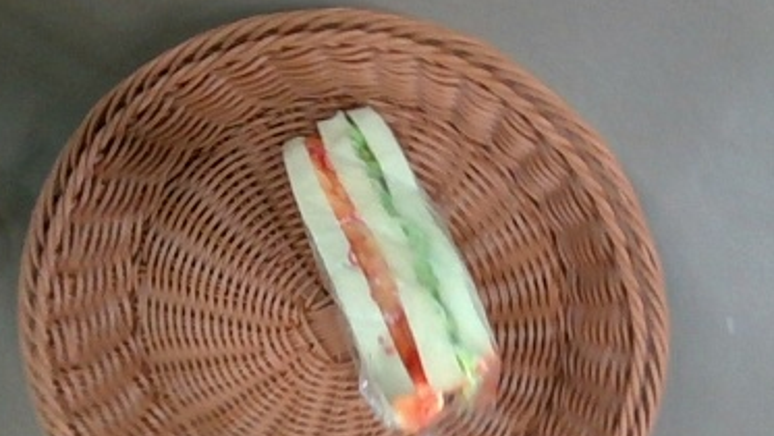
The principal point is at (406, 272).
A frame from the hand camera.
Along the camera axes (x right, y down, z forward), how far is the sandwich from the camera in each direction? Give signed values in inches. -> (-0.1, 0.1, 12.2)
